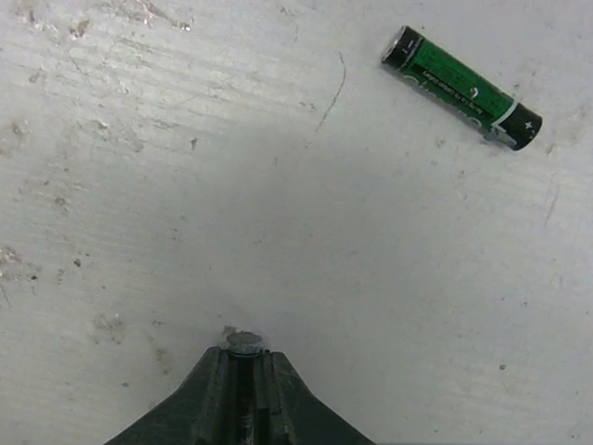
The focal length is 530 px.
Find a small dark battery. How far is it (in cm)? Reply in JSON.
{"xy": [415, 55], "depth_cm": 12.7}
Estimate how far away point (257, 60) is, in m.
0.133
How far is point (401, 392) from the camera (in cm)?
15.8
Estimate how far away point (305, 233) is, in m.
0.145
